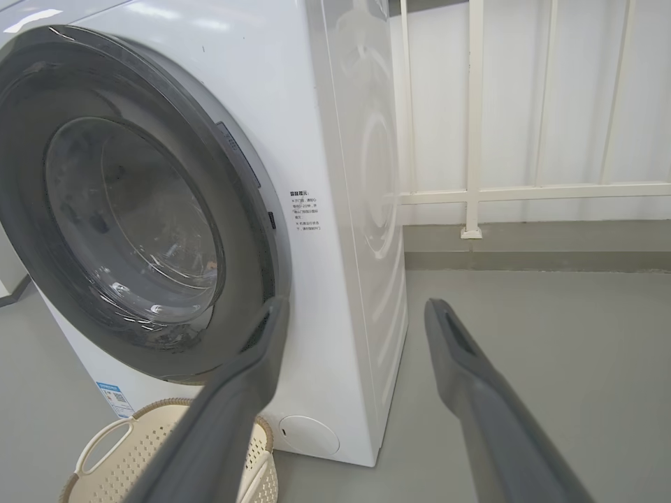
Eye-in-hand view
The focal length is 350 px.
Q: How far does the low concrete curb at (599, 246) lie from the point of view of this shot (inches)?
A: 38.6 in
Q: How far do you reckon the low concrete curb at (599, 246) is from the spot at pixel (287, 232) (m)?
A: 1.032 m
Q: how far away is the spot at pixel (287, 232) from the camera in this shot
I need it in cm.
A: 39.4 cm
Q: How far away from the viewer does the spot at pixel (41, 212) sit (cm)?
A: 49.7 cm
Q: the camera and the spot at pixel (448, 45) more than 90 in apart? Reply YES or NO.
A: NO
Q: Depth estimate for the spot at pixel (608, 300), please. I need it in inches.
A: 34.0 in
